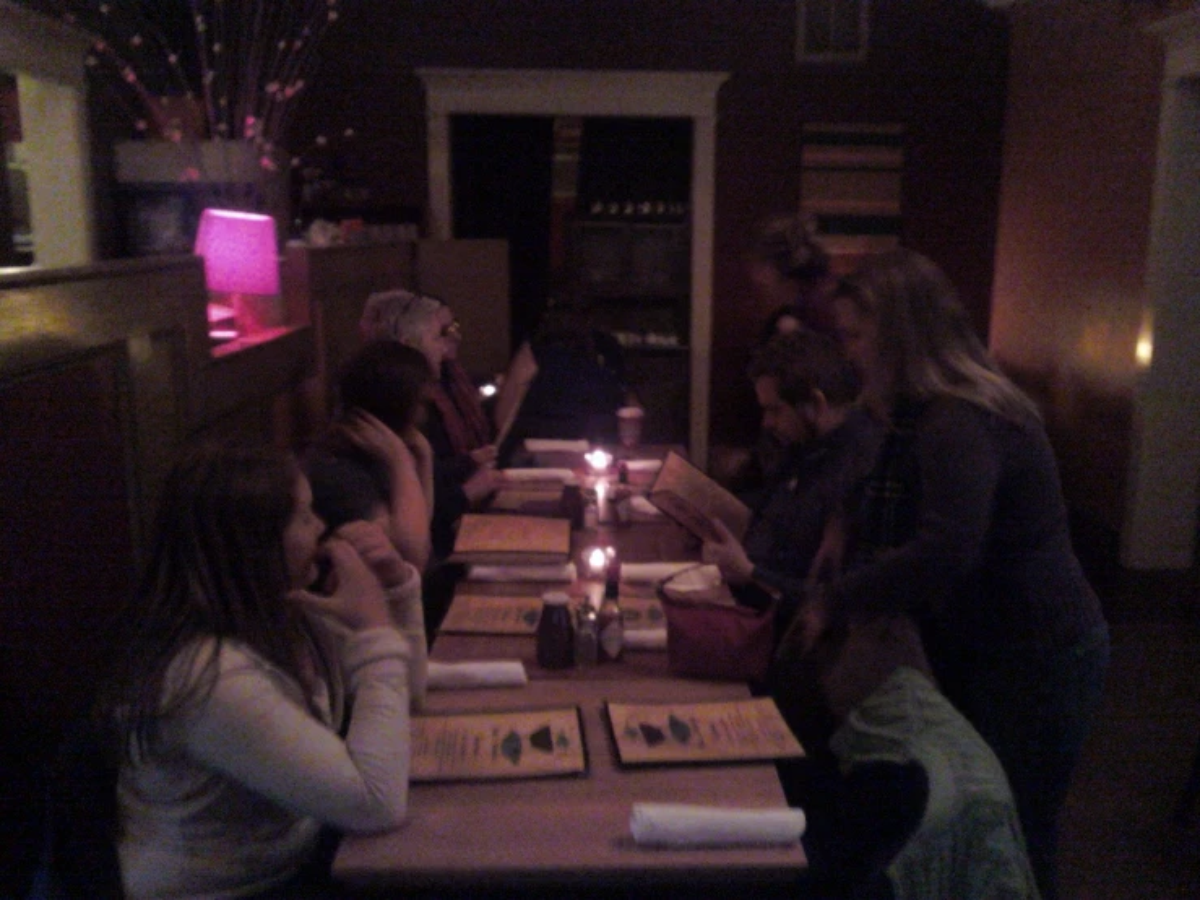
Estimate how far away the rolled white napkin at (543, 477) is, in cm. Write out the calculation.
Endpoints: (502, 474), (575, 476)
True span ≈ 24.1 cm
Apparent span = √((575 − 502)² + (476 − 474)²) = 73 px
Focal length ≈ 1110 px
Distance = focal length × true span ÷ apparent span = 1110 × 24.1 ÷ 73 = 366.5 cm
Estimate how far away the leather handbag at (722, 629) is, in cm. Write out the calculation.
Endpoints: (666, 629), (774, 629)
True span ≈ 19.1 cm
Apparent span = 774 − 666 = 108 px
Distance = focal length × true span ÷ apparent span = 1110 × 19.1 ÷ 108 = 196.3 cm
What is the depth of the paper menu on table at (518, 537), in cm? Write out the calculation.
Endpoints: (455, 537), (571, 537)
True span ≈ 28.3 cm
Apparent span = 571 − 455 = 116 px
Distance = focal length × true span ÷ apparent span = 1110 × 28.3 ÷ 116 = 270.8 cm
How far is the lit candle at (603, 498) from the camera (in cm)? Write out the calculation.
Endpoints: (602, 477), (604, 524)
True span ≈ 13.3 cm
Apparent span = √((604 − 602)² + (524 − 477)²) = 47 px
Distance = focal length × true span ÷ apparent span = 1110 × 13.3 ÷ 47 = 314.1 cm
